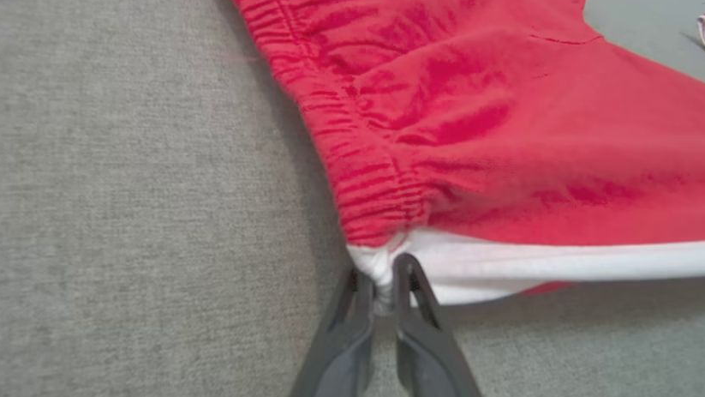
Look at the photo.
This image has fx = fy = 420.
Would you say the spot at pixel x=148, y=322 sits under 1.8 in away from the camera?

No

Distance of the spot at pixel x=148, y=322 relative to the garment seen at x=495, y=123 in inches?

5.6 in

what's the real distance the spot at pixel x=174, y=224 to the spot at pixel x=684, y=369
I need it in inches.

7.6 in

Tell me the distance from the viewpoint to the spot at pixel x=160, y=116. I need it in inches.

5.9 in

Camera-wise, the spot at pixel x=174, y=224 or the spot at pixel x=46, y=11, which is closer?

The spot at pixel x=174, y=224

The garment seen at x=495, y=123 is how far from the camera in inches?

6.8 in

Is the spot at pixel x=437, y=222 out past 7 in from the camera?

No

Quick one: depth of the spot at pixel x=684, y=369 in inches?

5.8 in

